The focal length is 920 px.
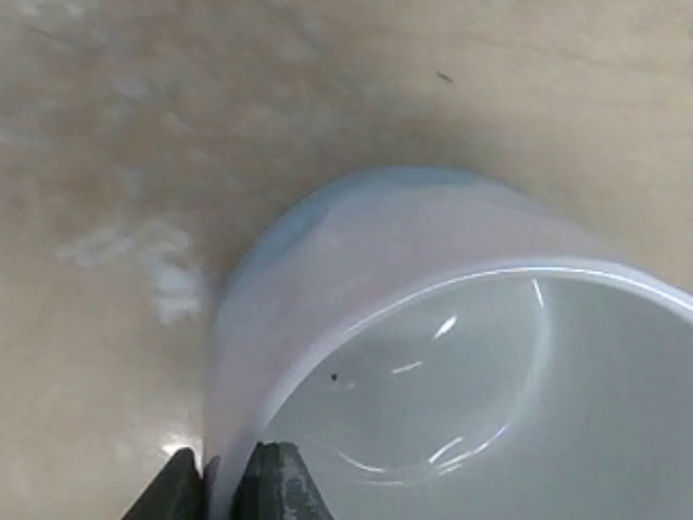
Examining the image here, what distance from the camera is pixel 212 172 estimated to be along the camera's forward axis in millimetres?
199

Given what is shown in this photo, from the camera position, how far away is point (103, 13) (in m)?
0.187

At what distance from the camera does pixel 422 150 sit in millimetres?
205

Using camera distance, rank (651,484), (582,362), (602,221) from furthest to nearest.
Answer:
(602,221) → (582,362) → (651,484)

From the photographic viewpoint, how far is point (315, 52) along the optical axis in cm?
19.6

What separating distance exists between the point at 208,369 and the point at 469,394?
2.28 inches

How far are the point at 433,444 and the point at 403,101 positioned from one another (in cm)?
7.5

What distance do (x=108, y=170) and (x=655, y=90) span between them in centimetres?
12.1

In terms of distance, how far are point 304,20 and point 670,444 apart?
0.109 m

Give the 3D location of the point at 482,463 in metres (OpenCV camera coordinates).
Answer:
(0.029, 0.045, 0.202)

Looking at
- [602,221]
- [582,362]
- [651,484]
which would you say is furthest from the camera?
[602,221]

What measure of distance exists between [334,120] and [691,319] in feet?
0.305

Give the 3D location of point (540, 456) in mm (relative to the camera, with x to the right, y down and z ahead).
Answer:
(40, 41, 192)

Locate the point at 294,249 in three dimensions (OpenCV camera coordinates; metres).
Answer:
(-0.011, -0.002, 0.182)

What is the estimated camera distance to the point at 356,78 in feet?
0.651

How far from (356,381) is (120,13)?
92mm

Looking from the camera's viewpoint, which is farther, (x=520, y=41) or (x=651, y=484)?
(x=520, y=41)

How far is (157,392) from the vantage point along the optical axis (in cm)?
21.1

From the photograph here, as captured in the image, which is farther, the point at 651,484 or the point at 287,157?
the point at 287,157

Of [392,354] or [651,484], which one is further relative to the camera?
[392,354]

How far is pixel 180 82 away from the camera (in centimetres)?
19.3

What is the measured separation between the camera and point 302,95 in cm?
19.8

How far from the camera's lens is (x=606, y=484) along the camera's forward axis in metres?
0.175
